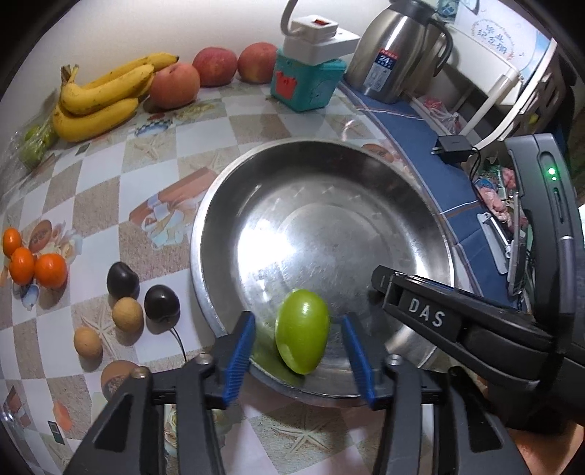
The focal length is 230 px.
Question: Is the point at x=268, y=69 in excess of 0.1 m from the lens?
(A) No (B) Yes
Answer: B

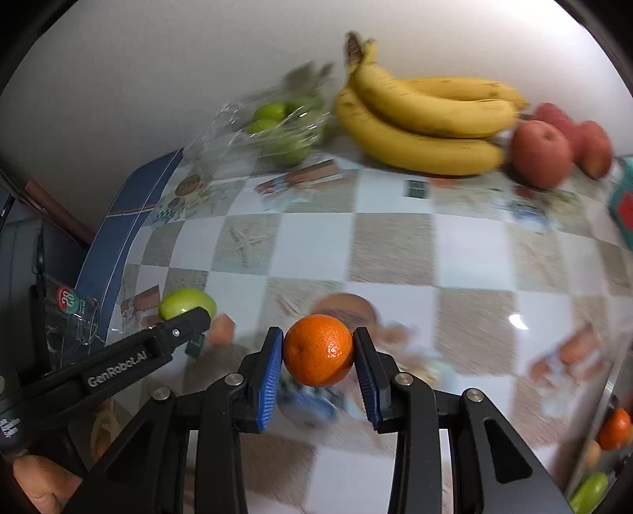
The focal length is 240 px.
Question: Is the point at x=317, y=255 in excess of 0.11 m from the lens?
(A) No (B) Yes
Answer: B

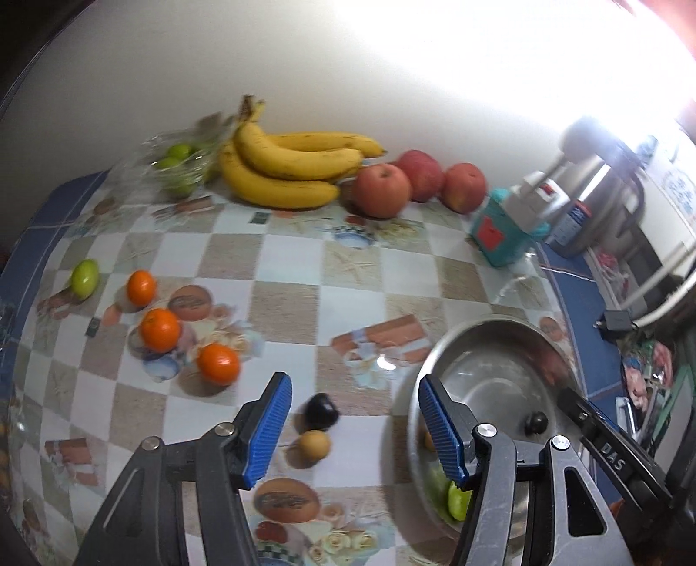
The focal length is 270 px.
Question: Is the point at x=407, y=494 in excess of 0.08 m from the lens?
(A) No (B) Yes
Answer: B

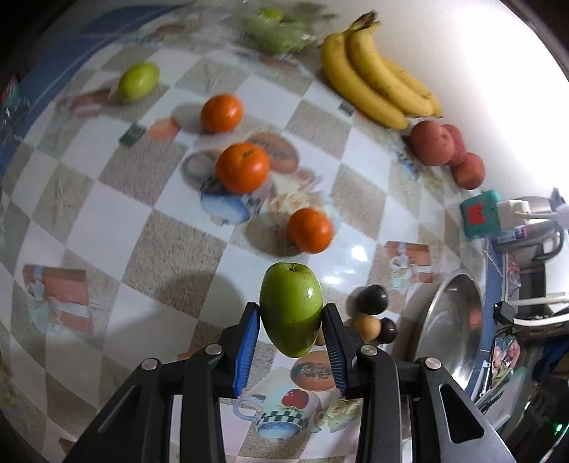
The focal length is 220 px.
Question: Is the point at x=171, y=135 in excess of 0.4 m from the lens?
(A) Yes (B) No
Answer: B

